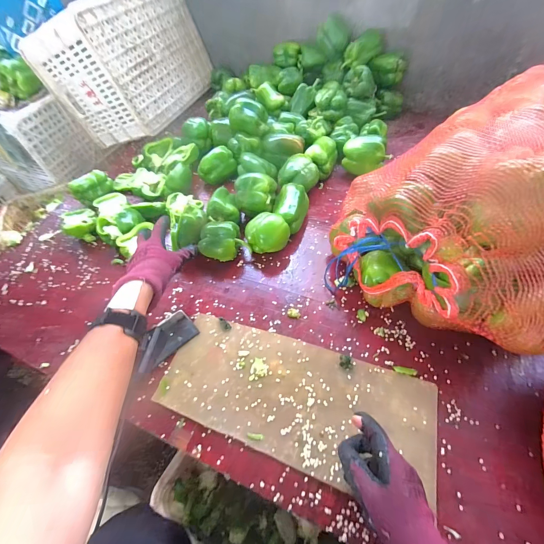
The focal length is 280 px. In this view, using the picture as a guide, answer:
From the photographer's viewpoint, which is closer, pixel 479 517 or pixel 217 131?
pixel 479 517

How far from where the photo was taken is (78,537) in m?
0.209

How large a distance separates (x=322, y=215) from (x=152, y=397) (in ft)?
1.724

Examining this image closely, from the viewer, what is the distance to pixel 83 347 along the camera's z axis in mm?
306

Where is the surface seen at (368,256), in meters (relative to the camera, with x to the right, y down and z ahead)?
(0.178, -0.028, 0.519)

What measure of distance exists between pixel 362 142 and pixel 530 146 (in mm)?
377

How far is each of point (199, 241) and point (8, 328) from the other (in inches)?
16.15

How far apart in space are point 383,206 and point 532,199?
170 mm

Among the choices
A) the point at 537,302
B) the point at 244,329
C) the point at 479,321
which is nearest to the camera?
the point at 537,302

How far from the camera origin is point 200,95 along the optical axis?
1023mm

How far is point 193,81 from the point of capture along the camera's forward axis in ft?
3.290

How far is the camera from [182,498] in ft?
1.590

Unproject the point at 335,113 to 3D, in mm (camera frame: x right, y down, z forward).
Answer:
(186, -461, 818)

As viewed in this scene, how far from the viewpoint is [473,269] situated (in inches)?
13.98

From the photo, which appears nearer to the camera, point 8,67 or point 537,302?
point 537,302

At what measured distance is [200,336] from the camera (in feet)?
1.733

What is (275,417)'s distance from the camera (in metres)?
0.438

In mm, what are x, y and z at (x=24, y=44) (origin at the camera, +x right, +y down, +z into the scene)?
(-662, -609, 753)

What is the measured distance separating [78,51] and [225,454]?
994 millimetres

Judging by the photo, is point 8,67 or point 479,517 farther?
point 8,67

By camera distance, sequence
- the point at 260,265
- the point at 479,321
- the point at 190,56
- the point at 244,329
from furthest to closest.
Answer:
1. the point at 190,56
2. the point at 260,265
3. the point at 244,329
4. the point at 479,321

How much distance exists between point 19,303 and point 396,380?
0.755 m

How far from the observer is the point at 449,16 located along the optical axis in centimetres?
76.6
